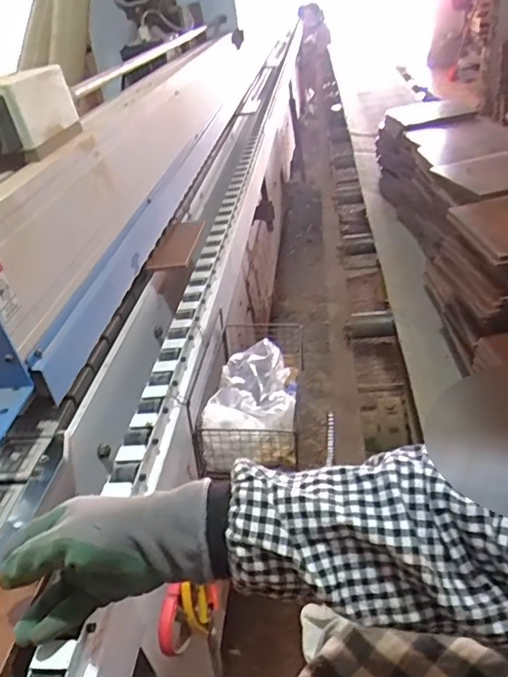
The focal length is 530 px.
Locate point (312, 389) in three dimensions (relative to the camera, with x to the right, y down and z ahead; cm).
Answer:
(23.2, 20.2, 210.4)

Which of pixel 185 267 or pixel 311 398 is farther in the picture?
pixel 311 398

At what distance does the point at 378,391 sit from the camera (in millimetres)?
1892

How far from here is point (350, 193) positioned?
207.4 cm

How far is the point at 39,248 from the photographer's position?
2.233 feet

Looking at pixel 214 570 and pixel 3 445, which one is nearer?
pixel 214 570

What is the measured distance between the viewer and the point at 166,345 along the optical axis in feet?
2.39

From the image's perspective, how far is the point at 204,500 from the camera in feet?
1.20

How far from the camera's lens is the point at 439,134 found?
1435 mm

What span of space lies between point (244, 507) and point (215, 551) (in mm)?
39

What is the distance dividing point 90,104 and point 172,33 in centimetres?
70.7

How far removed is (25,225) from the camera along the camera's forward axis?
0.63 metres

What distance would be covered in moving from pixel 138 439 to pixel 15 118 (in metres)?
0.41

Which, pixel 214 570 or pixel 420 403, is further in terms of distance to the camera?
pixel 420 403

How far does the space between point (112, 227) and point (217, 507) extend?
1.932 feet

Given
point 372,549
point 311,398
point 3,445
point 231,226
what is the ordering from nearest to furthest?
1. point 372,549
2. point 3,445
3. point 231,226
4. point 311,398

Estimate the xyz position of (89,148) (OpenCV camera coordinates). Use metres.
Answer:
(-0.230, -0.265, 0.745)

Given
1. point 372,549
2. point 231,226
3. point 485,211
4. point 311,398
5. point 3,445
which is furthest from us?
point 311,398

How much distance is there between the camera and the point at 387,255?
1342 mm

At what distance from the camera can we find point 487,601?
1.047 ft

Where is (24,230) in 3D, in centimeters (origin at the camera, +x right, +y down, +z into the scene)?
(-27.2, -12.8, 63.2)

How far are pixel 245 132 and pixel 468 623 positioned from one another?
7.136ft

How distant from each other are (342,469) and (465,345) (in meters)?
0.54
